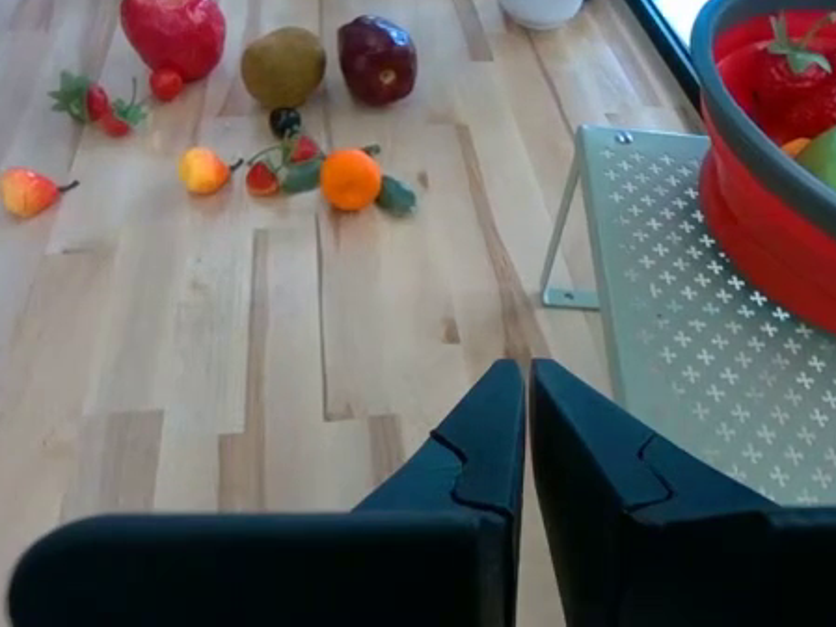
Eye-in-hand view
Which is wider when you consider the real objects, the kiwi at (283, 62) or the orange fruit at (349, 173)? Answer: kiwi
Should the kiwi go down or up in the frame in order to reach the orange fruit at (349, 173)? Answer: down
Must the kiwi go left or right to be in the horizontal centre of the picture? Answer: right
